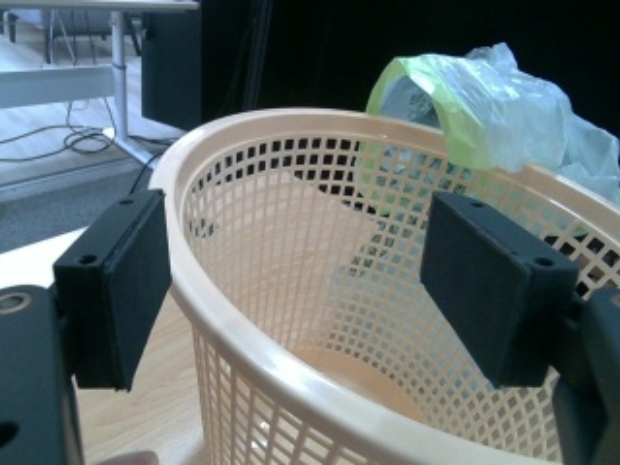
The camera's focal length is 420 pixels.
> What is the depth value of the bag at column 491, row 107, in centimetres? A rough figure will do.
Approximately 28 cm.
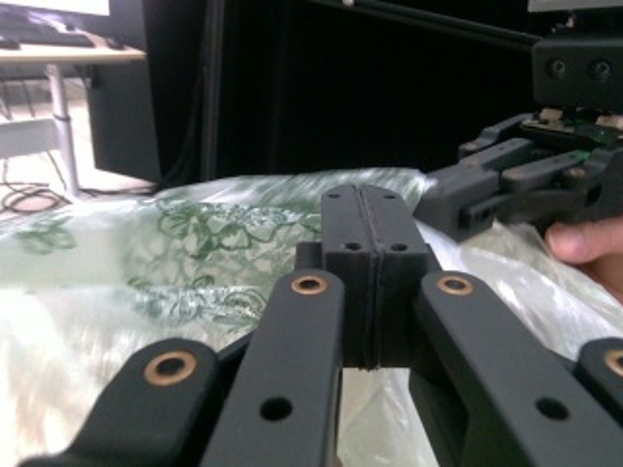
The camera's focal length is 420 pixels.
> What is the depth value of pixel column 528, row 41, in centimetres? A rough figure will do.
Approximately 94 cm.
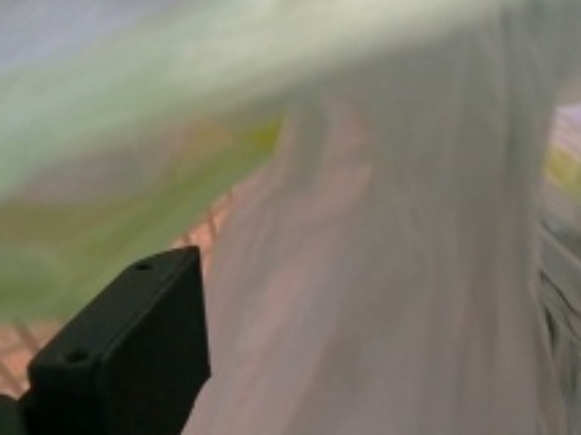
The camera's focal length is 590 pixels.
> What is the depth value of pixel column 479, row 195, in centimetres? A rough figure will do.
Approximately 10 cm.
